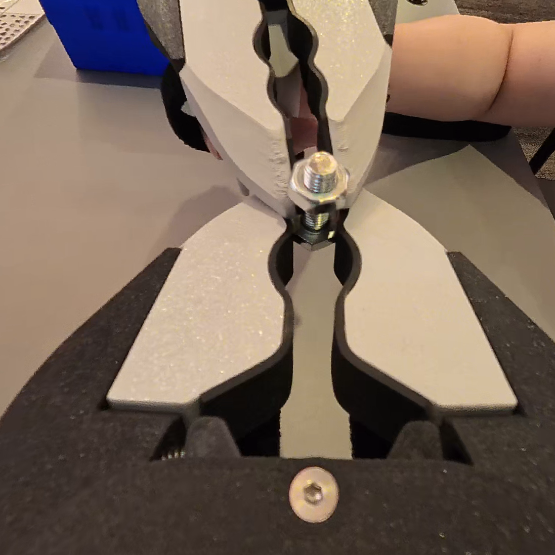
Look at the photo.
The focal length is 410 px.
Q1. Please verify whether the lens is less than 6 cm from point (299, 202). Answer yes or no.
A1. No.

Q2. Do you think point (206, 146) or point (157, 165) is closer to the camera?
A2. Going with point (206, 146).

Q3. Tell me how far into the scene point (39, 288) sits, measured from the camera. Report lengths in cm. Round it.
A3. About 31 cm from the camera.

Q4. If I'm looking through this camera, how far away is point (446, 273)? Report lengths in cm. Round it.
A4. Roughly 9 cm.

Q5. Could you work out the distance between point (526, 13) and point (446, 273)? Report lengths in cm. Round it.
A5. ~265 cm

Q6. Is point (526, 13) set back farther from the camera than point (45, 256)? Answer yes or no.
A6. Yes.

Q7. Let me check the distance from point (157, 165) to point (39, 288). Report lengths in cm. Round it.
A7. Looks like 13 cm.

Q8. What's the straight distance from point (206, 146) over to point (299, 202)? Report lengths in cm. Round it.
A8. Around 8 cm.

